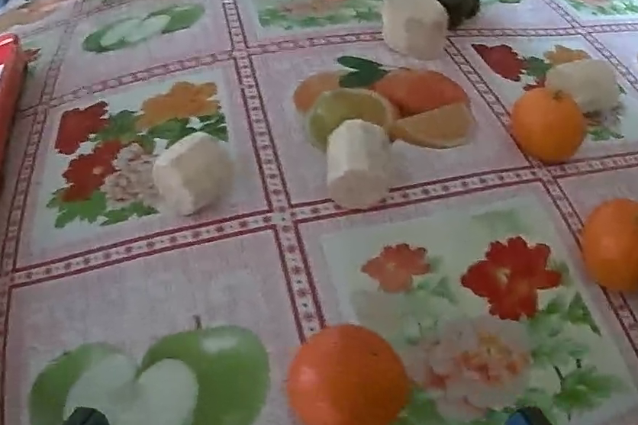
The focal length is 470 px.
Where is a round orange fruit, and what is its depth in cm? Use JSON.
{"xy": [349, 384], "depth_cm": 12.1}
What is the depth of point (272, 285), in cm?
16.6
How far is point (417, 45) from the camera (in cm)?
23.2
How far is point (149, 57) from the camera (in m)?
0.249
